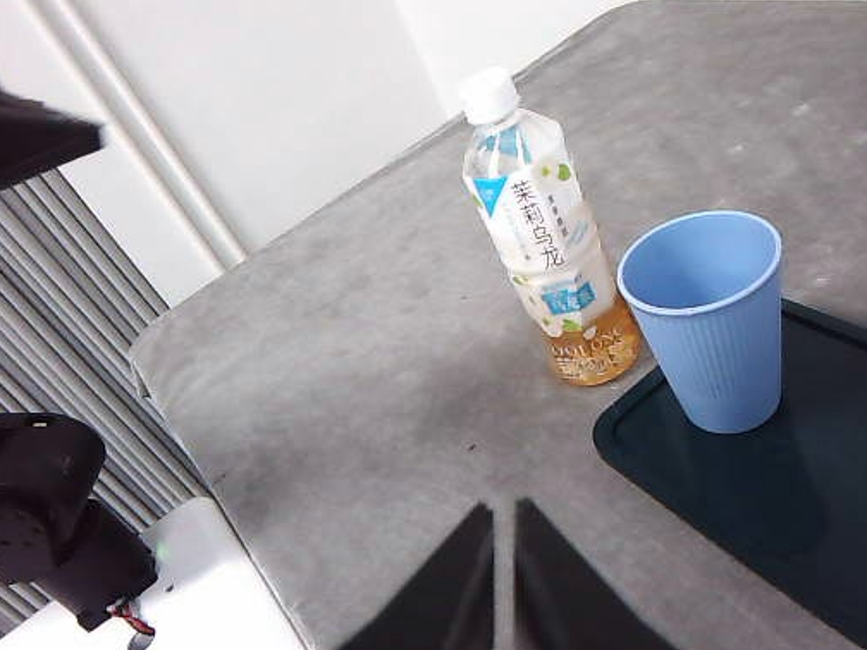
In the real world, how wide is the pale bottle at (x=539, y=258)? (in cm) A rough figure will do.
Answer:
approximately 6 cm
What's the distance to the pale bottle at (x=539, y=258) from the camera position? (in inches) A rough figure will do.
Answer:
approximately 17 in
